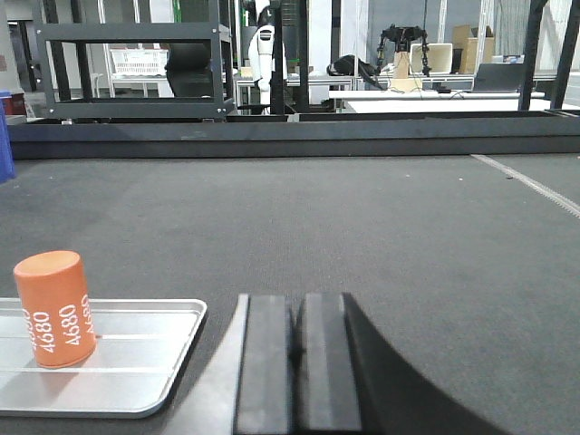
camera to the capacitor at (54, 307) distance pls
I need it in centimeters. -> 33.7 centimeters
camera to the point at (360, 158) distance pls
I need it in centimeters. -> 99.0 centimeters
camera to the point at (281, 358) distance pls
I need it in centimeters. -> 8.5 centimeters
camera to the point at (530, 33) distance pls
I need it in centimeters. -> 168.2 centimeters
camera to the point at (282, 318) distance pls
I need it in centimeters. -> 9.8 centimeters
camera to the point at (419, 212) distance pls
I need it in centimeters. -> 66.7 centimeters
